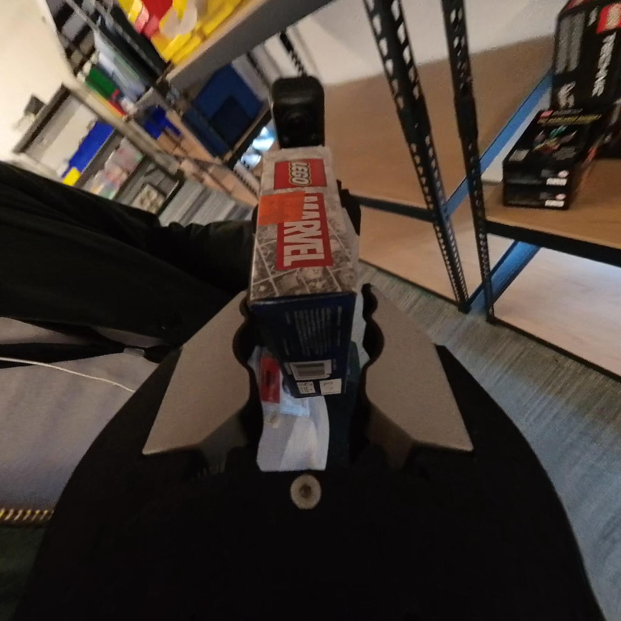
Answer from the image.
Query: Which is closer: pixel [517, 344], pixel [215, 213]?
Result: Pixel [517, 344].
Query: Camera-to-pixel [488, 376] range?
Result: 1.025 m.
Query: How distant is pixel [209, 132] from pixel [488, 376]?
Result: 2.150 m.
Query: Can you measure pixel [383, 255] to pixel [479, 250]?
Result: 0.723 m.
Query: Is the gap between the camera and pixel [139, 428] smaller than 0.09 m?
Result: Yes.
